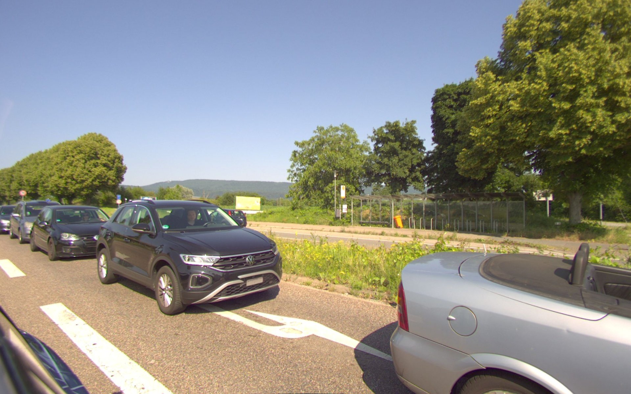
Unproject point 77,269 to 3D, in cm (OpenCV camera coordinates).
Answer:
(-536, 165, 753)

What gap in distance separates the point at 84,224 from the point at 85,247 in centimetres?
111

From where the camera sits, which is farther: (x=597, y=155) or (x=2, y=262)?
(x=597, y=155)

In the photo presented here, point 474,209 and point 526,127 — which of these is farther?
point 474,209

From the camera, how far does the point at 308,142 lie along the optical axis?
37847mm

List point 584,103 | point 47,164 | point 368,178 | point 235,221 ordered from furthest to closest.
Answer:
1. point 47,164
2. point 368,178
3. point 584,103
4. point 235,221

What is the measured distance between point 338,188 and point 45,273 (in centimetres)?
2745

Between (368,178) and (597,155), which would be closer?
(597,155)

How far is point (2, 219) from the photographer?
1625 centimetres

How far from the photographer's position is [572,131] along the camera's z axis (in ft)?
48.7

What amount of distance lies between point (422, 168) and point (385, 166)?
3538 mm

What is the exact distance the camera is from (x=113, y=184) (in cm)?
7107

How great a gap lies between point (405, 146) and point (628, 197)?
39.5 metres

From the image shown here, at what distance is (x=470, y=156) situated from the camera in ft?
69.2

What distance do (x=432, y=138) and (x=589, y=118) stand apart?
22.5 meters

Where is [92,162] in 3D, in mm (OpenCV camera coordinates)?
(-45066, -6665, 67709)

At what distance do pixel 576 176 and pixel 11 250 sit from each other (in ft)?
87.2

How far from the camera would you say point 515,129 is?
17.0 meters

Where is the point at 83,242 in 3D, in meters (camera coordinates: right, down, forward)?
(-5.92, 1.17, 8.54)

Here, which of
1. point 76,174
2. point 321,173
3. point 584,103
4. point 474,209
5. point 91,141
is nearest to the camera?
point 584,103

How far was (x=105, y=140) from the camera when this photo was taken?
7313 cm

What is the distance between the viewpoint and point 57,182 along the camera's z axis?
217 ft

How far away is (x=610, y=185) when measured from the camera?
61.2 feet
